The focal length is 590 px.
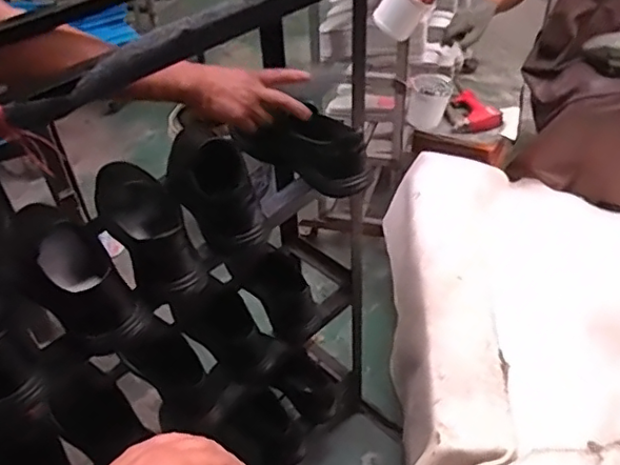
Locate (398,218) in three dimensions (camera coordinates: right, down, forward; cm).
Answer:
(22.6, -3.6, 152.1)

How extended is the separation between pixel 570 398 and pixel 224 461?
775 mm

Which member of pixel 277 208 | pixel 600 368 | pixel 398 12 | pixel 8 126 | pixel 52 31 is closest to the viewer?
pixel 8 126

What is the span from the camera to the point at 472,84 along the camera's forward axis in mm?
2368

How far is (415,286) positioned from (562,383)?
0.349 metres

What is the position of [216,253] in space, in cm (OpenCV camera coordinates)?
(-12.5, 2.7, 78.7)

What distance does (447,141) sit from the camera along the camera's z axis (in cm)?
164.6

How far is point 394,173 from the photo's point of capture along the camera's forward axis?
153.7 centimetres

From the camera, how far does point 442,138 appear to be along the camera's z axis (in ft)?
5.418

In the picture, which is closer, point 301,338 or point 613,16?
point 301,338

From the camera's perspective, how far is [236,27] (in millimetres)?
649

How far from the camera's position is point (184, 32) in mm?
596

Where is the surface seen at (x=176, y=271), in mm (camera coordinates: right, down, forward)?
(-162, 48, 716)

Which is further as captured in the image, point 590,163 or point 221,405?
point 590,163

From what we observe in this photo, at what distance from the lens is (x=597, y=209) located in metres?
1.633

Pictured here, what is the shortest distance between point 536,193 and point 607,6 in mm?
537

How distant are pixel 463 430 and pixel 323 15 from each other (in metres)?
0.983

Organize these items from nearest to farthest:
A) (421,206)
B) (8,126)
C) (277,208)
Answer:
(8,126)
(277,208)
(421,206)

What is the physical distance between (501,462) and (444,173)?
2.489 ft

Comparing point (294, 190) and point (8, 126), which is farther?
point (294, 190)

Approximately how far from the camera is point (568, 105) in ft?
5.234

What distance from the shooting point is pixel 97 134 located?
2352 millimetres

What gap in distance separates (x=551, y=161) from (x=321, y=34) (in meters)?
0.776
